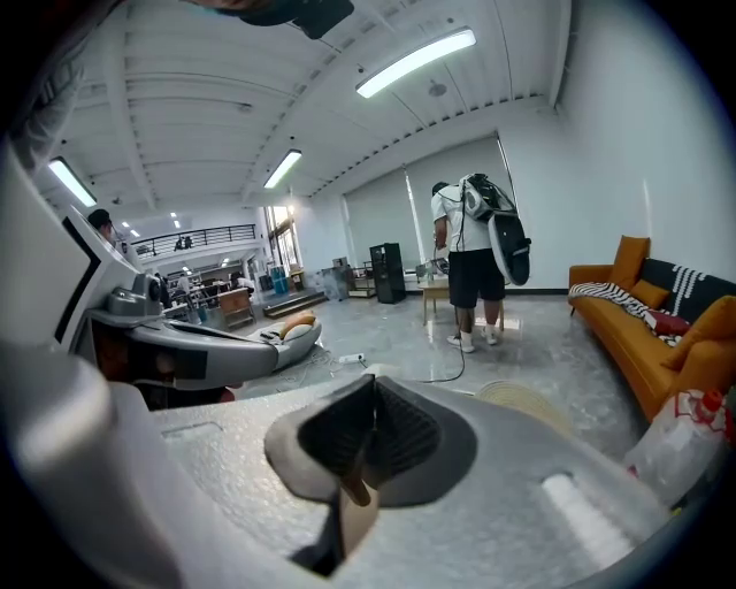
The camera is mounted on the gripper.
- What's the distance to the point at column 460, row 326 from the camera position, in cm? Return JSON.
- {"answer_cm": 132.1}
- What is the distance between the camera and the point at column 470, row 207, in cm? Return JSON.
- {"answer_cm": 100.3}
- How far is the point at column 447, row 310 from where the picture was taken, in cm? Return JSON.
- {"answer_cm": 233.0}
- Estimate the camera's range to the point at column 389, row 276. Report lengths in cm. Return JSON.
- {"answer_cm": 306.3}
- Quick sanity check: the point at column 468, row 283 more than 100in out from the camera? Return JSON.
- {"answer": false}
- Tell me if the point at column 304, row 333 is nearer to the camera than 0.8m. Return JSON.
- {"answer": false}
